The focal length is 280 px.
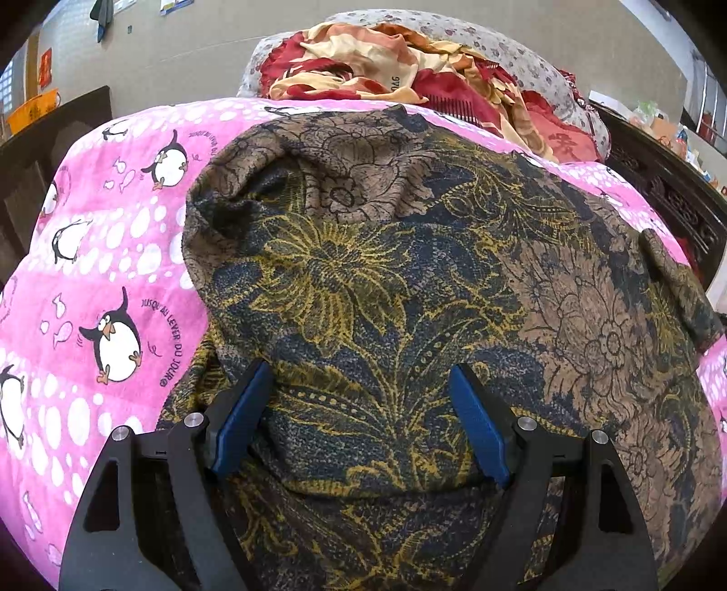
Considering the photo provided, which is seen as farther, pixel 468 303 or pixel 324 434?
pixel 468 303

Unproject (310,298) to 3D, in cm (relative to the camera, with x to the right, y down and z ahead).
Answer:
(-2.1, 0.1, 11.7)

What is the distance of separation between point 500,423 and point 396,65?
65.1 centimetres

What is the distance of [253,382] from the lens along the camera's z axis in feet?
0.29

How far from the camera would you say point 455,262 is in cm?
13.8

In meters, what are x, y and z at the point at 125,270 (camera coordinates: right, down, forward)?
(-0.146, -0.016, 0.127)

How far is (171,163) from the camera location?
0.15 metres

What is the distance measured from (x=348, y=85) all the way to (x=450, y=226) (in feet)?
1.07

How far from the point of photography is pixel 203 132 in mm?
159

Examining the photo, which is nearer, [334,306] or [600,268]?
[334,306]

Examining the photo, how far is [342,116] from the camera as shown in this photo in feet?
0.55

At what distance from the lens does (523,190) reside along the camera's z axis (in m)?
0.17

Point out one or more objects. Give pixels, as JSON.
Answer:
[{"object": "pink penguin blanket", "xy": [90, 272]}]

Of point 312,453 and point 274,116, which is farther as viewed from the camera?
point 274,116

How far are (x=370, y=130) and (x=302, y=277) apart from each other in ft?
0.40

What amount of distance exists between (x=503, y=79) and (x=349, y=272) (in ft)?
2.68

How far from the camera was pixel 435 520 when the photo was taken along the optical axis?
2.97 inches

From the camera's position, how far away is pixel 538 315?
5.24 inches
